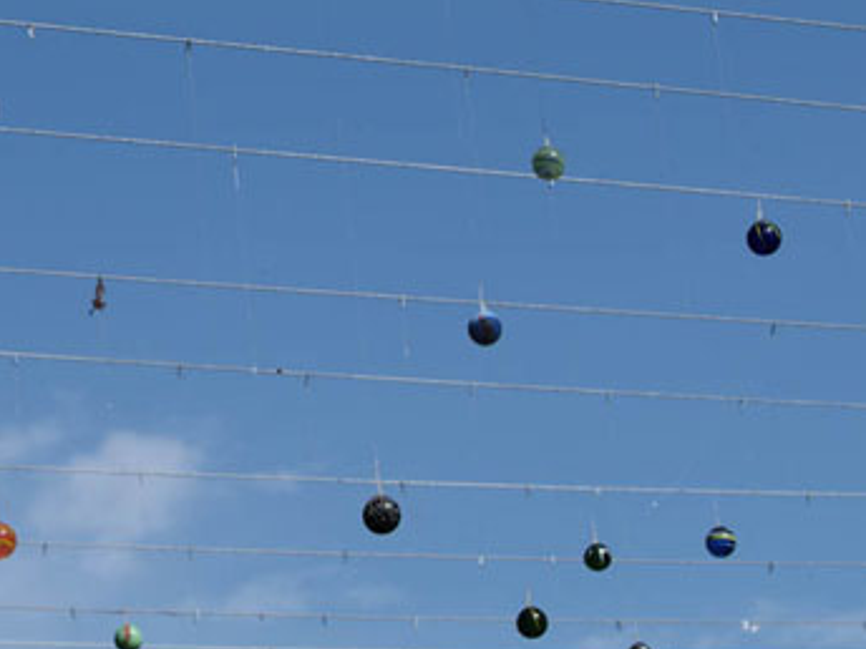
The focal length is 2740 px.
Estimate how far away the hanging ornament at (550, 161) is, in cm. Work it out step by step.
Edge pixels: (547, 144), (547, 181)
Real size ≈ 31.5 cm
Size in pixels = 181 − 144 = 37 px
Distance from the camera = focal length × real size / size in pixels = 2740 × 31.5 / 37 = 2332.7 cm
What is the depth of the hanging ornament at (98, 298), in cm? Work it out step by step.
Edge pixels: (99, 276), (96, 313)
Real size ≈ 31.9 cm
Size in pixels = √((99 − 96)² + (313 − 276)²) = 37 px
Distance from the camera = focal length × real size / size in pixels = 2740 × 31.9 / 37 = 2362.3 cm
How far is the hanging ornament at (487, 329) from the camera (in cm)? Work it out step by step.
Edge pixels: (466, 329), (502, 329)
Real size ≈ 31.0 cm
Size in pixels = 502 − 466 = 36 px
Distance from the camera = focal length × real size / size in pixels = 2740 × 31.0 / 36 = 2359.4 cm
